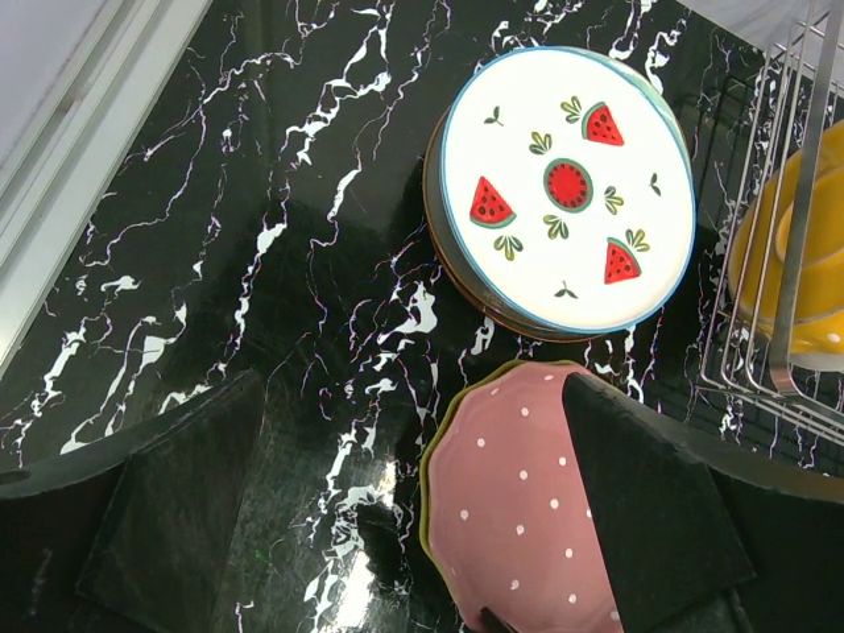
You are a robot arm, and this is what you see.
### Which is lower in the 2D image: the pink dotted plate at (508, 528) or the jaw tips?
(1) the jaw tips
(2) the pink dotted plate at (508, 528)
2

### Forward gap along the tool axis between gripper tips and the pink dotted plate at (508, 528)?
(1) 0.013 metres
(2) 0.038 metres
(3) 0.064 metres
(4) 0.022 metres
2

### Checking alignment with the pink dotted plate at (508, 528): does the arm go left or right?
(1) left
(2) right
2

